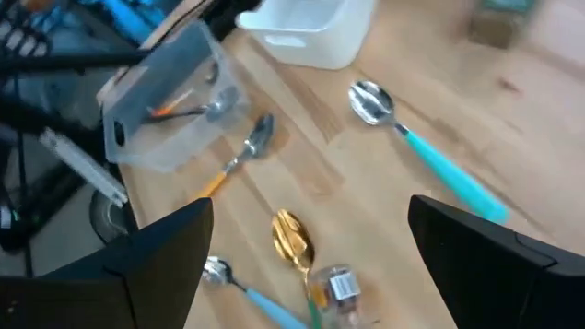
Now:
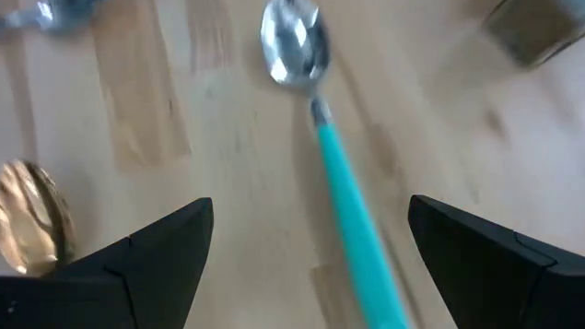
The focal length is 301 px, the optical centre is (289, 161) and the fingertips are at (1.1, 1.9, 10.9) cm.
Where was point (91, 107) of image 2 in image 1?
[288, 182]
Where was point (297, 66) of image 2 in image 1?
[379, 113]
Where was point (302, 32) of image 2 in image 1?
[374, 97]
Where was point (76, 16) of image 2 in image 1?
[263, 148]
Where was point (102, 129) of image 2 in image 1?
[298, 189]
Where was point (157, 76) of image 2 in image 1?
[311, 153]
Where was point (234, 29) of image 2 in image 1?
[337, 113]
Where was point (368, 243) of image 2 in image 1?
[462, 179]
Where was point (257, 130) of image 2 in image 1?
[373, 153]
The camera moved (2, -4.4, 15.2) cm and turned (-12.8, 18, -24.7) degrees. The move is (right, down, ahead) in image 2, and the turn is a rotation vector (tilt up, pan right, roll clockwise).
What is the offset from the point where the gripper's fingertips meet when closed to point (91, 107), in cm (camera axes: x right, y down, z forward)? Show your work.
In image 1: (288, 182)
Lens distortion: small
Without the rotation = (288, 182) rotated by (12.8, -18, 24.7) degrees = (198, 91)
Shift in x = 198 - 91 = 107 px
Pixels from centre = 198 - 289 = -91 px
Depth = (focal length · move right - pixels from centre · move ahead) / shift = (301 · 2 - (-91) · 15.2) / 107 = (602 - (-1383.2)) / 107 = 1985.2 / 107 = 18.6 cm
Right of the camera ≈ -12.4 cm
Down from the camera ≈ -3.4 cm
From the fingertips = (right, down, depth) - fingertips = (-12.4, -3.4, 18.6) - (1.1, 1.9, 10.9) = (-13.5, -5.3, 7.7) cm
Is that point where the fingertips would close? no
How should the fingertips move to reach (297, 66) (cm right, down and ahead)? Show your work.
In image 1: (379, 113)
Lens distortion: small, but the point shifts too little to triangulate reliably
Depth ≈ 17.5 cm
Right of the camera = (x - centre x) · depth / focal length = (297 - 289) · 17.5 / 301 = 0.5 cm
Down from the camera = (y - centre y) · depth / focal length = (66 - 161) · 17.5 / 301 = -5.5 cm
From the fingertips = (right, down, depth) - fingertips = (0.5, -5.5, 17.5) - (1.1, 1.9, 10.9) = (-0.6, -7.4, 6.6) cm
Is that point where the fingertips would close? no
